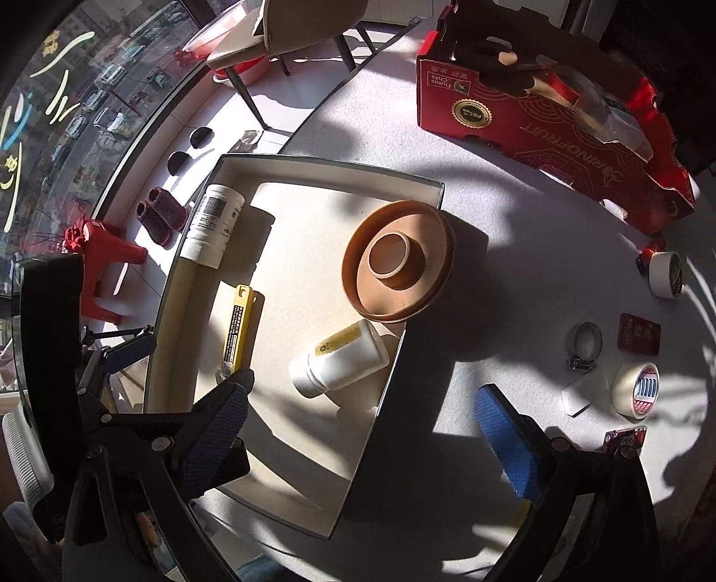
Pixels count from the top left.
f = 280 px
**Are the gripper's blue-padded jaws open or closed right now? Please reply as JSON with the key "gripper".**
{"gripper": "open"}

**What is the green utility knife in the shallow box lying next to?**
The knife is yellow; white bottles are nearby.

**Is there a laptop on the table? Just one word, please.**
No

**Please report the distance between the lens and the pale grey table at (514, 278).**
approximately 7.7 inches

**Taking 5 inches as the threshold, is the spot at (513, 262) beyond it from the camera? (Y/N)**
Y

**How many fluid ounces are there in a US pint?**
There are 16 US fluid ounces in a US pint.

